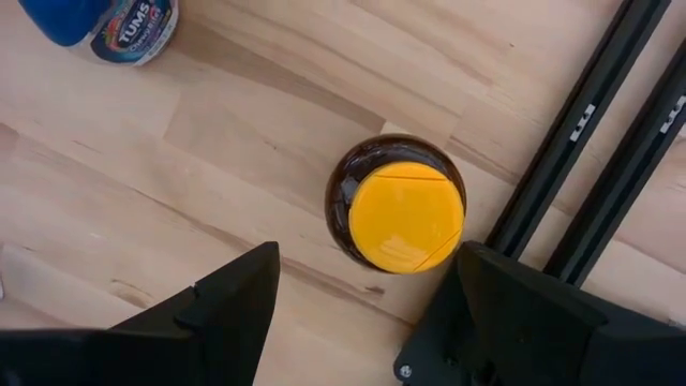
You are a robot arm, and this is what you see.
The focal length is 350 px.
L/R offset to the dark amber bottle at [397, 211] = 13 mm right.
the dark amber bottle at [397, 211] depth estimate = 143 mm.
